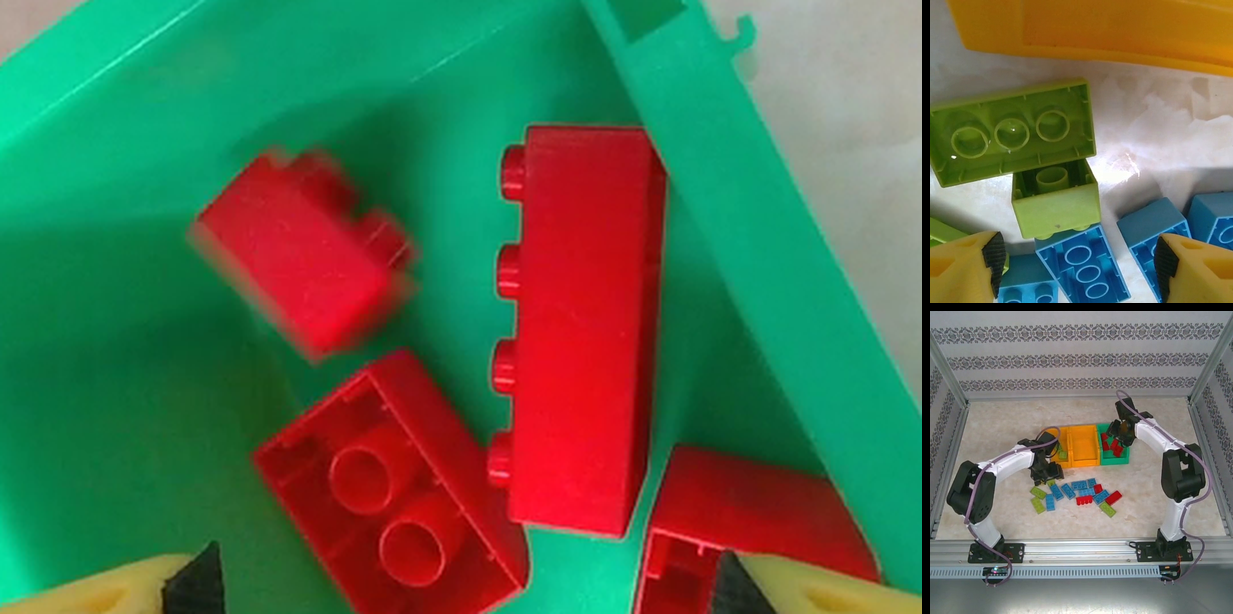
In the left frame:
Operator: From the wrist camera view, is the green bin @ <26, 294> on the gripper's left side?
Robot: Yes
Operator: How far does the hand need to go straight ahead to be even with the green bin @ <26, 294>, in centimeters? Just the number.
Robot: 6.0
